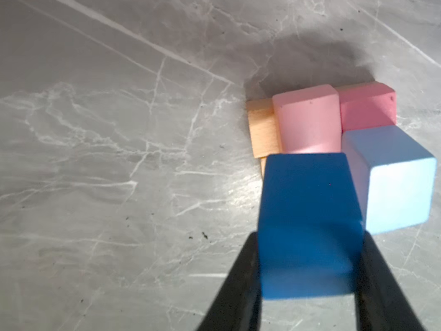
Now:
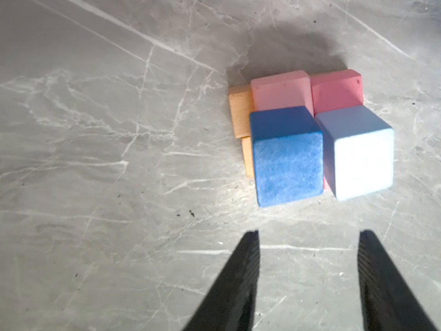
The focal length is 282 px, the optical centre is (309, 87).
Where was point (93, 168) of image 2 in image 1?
[99, 188]
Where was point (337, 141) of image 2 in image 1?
[374, 169]
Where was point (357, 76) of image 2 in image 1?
[391, 92]
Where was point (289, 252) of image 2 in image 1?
hidden
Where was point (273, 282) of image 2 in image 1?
[289, 305]
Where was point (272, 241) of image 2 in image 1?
hidden
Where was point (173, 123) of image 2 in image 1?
[185, 141]
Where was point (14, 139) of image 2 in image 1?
[13, 159]
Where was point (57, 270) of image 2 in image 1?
[61, 296]
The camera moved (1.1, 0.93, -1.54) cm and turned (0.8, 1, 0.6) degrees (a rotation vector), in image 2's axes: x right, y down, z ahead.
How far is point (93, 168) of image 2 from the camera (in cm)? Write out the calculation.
In image 1: (99, 188)
Lens distortion: small, but non-square pixels can throw off triangulation
Depth by eye ≈ 15.5 cm
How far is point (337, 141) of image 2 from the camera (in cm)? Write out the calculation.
In image 1: (374, 169)
Lens distortion: small, but non-square pixels can throw off triangulation
Depth by eye ≈ 12.2 cm
